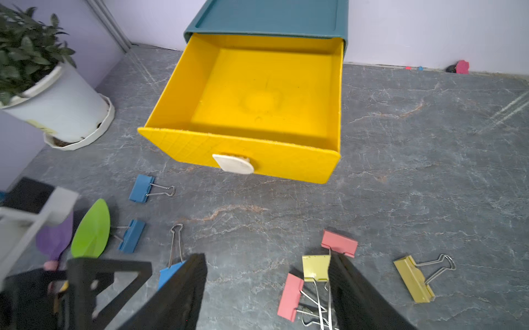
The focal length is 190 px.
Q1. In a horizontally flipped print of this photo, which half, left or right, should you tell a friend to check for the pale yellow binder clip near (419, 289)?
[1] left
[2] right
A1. 1

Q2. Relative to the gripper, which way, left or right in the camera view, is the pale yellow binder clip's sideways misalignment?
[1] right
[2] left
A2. 1

